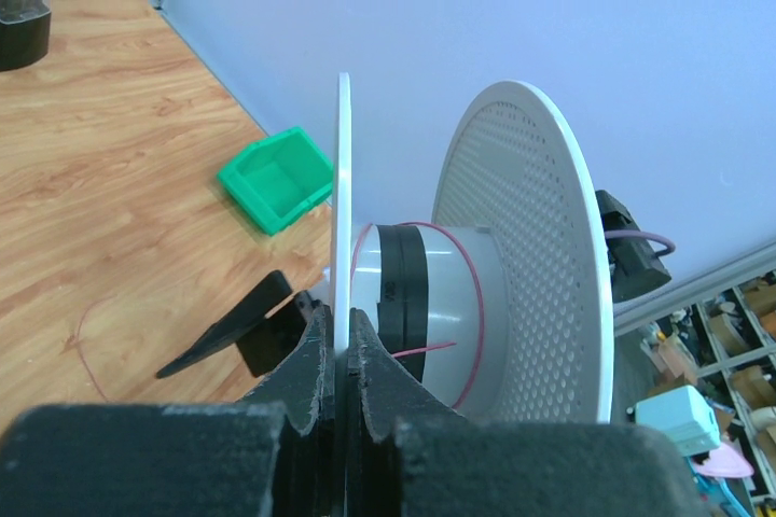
<question>how wide the glossy green plastic bin seen at (275, 178) is?</question>
<answer>5.1 inches</answer>
<question>Estimate how far from the lens the glossy green plastic bin seen at (275, 178) is.</question>
<answer>31.6 inches</answer>
